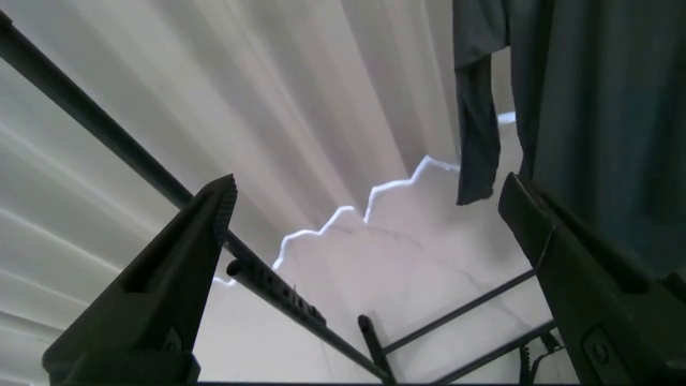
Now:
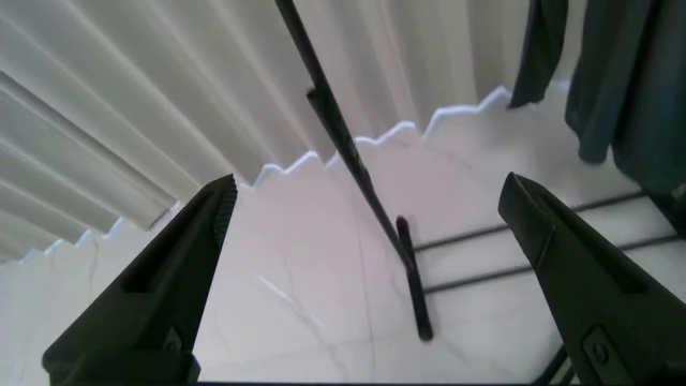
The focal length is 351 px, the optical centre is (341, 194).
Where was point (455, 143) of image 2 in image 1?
[398, 220]
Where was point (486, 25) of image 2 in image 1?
[400, 108]
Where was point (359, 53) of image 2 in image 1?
[283, 156]
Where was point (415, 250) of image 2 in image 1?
[385, 351]
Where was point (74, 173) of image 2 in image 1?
out of view
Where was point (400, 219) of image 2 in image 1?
[362, 318]
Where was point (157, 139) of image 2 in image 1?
[70, 288]
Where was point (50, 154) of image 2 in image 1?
out of view
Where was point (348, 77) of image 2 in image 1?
[277, 180]
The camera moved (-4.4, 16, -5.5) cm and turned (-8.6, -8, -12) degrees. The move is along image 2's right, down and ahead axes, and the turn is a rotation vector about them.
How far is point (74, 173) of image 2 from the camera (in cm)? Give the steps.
Match in image 1: out of view, so can't triangulate
Depth: about 137.1 cm
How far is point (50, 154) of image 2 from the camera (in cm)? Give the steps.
Match in image 1: out of view, so can't triangulate
Depth: about 129.9 cm
